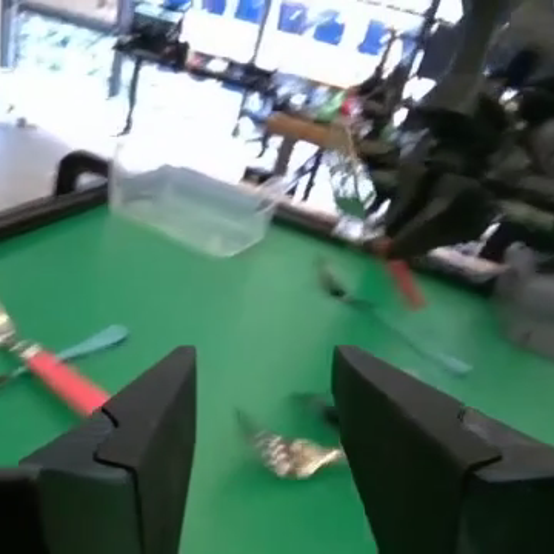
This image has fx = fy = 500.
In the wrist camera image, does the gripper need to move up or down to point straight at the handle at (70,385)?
Down.
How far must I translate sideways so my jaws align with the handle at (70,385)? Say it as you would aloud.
Ten centimetres to the left.
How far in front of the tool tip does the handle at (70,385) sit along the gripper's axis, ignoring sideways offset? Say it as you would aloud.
Seventeen centimetres.
